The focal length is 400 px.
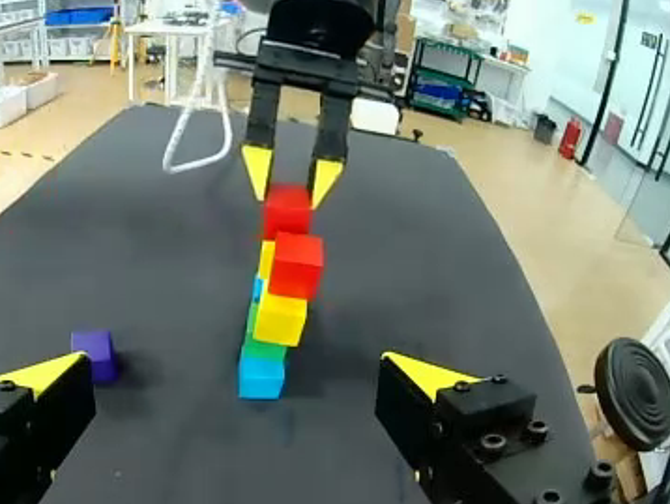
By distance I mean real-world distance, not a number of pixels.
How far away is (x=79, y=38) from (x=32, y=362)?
187.22 inches

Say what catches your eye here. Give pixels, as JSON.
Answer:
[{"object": "purple cube", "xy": [90, 353]}]

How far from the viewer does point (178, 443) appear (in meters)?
0.238

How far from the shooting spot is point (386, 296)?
1.348 ft

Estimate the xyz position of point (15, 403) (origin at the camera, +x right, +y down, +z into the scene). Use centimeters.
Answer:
(-5.8, 3.1, 5.3)

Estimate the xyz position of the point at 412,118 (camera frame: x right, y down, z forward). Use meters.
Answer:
(0.789, -1.254, 3.644)

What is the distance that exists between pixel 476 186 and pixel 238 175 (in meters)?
2.418

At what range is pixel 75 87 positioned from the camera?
282.5 cm

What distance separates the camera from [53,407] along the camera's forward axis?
6.8cm

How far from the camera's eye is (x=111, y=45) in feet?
11.043

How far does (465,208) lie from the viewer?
60.9 centimetres

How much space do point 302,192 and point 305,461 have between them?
0.192 m

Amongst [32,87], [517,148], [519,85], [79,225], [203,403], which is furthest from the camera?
[519,85]

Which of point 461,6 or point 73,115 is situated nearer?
point 73,115

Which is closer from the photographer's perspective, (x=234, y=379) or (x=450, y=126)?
(x=234, y=379)

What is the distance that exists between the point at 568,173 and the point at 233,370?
162.01 inches

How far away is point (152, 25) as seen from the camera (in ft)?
6.293

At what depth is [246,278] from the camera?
38.8cm
